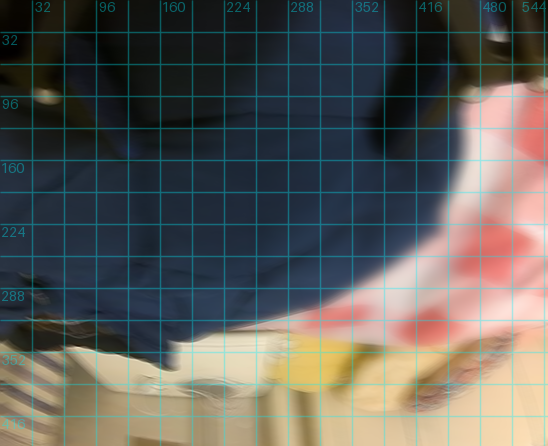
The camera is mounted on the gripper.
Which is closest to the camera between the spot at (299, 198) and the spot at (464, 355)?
The spot at (299, 198) is nearer.
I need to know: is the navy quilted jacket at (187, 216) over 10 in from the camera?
Nope
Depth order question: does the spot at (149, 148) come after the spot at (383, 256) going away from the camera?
Nope
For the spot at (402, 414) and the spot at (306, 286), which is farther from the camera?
Looks like the spot at (402, 414).
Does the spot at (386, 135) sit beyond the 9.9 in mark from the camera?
Nope
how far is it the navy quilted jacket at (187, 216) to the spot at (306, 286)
Just about 3.7 in.
